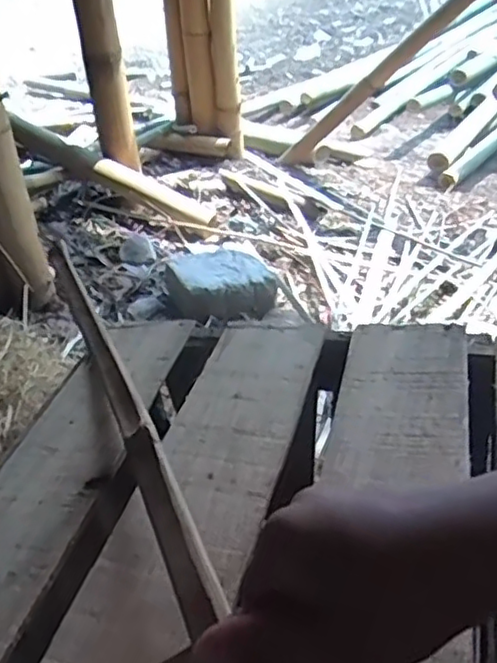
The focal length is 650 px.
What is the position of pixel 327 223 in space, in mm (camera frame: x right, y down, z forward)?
(209, -287, 1729)

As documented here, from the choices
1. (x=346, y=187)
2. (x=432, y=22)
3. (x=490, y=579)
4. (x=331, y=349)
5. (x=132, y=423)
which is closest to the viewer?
(x=490, y=579)

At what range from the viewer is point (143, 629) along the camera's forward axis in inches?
14.32

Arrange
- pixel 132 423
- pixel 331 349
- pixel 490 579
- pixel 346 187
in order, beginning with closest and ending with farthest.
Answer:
pixel 490 579, pixel 132 423, pixel 331 349, pixel 346 187

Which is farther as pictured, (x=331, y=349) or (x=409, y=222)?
(x=409, y=222)

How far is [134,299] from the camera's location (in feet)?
4.81

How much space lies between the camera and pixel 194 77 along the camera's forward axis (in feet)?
6.71

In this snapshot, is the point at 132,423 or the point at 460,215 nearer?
the point at 132,423

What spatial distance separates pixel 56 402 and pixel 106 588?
0.21 m

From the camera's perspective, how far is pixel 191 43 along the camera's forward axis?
1989 millimetres

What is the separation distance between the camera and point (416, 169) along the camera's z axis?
2.11 metres

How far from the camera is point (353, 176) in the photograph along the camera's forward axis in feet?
6.70

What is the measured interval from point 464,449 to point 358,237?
4.197 feet

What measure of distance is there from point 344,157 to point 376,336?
1720 mm

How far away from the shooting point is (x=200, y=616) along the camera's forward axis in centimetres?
33.0

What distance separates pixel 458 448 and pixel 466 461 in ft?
0.04

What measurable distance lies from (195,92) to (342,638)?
2.04 metres

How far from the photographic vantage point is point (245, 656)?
285 mm

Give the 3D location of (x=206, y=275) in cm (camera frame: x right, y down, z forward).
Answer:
(-8.8, -11.7, 135.7)

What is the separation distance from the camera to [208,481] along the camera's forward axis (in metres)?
0.45

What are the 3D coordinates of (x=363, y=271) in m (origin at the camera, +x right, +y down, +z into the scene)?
(0.266, -0.140, 1.520)

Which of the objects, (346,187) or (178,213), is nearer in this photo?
(178,213)

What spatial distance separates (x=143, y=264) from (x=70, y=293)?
85.9cm
